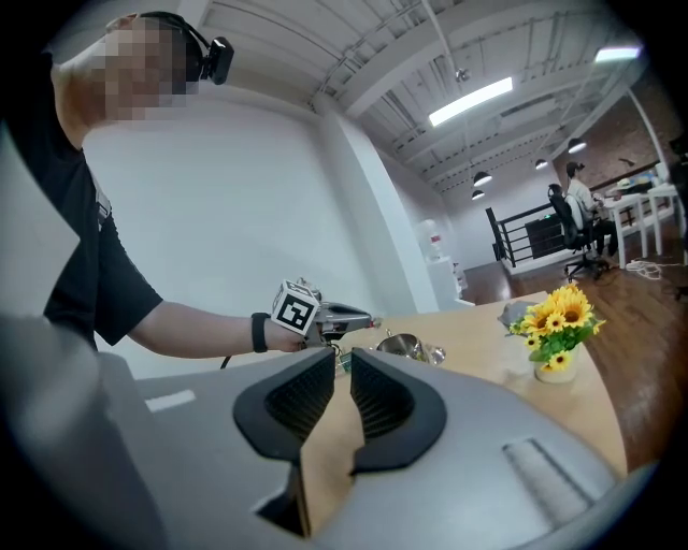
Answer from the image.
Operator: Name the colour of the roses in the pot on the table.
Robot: They're sunflowers, not roses; yellow.
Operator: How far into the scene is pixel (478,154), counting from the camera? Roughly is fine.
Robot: 288 cm
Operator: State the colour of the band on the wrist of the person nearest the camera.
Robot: The wristband is black.
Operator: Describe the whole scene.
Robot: A person in a black T-shirt with a head-mounted device stands at a light wooden table, holding a gripper-like device with a patterned marker cube on it. A shiny metal container and a pot of flowers are on the table. In the background, someone sits at a white desk in a bright room with a white beamed ceiling and a wooden floor.
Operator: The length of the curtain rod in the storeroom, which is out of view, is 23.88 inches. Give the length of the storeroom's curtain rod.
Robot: 23.88 inches
